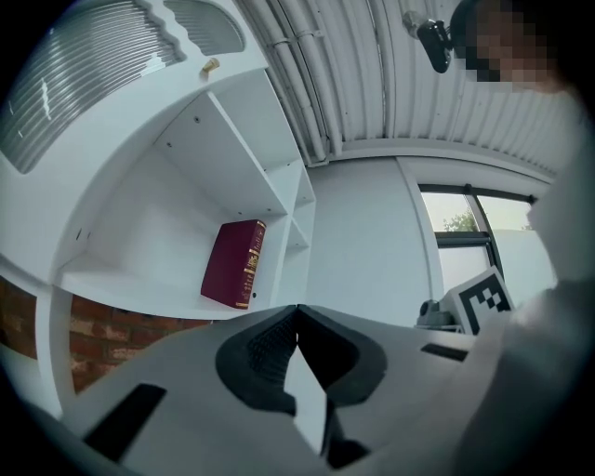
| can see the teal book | Nope |
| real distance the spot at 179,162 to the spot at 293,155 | 454 mm |
